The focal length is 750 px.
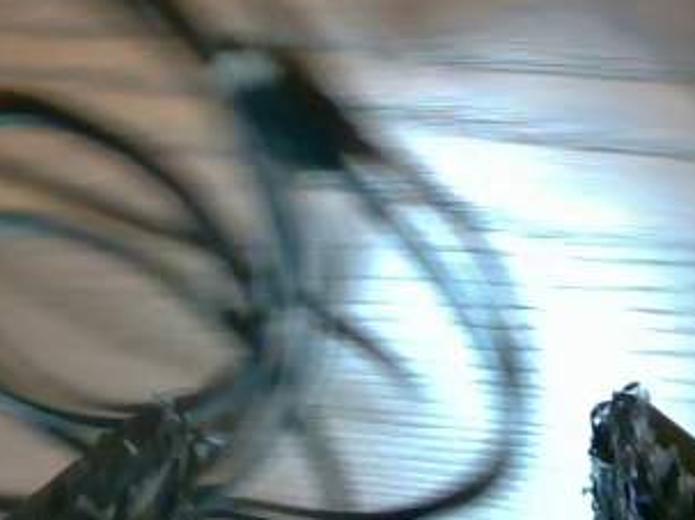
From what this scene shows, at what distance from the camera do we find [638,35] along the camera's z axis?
0.121 m

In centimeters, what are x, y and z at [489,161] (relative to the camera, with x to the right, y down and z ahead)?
(2.7, -1.9, 14.1)

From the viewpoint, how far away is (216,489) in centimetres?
21.8

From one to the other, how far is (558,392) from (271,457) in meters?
0.080

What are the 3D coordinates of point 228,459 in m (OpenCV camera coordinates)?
(-0.032, 0.054, 0.209)

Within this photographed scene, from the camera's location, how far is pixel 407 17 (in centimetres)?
13.1

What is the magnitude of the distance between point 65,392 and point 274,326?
7.5 cm

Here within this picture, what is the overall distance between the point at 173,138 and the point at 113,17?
0.027 m

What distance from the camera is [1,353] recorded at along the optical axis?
8.44 inches

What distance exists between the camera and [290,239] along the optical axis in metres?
0.165

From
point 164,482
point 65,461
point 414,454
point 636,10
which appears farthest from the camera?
point 65,461

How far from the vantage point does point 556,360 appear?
0.161 meters

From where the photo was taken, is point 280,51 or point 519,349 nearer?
point 280,51

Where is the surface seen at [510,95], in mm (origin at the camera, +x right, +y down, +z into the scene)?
(30, -30, 133)

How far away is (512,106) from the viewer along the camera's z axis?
134 mm

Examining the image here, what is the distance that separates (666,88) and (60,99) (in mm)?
124

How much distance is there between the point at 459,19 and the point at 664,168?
0.150ft

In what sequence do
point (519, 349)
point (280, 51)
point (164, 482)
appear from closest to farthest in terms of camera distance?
point (164, 482) → point (280, 51) → point (519, 349)

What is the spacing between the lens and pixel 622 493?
87 millimetres

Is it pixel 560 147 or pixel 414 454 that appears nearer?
pixel 560 147

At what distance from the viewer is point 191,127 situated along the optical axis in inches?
6.18

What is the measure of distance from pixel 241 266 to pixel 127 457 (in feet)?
0.307
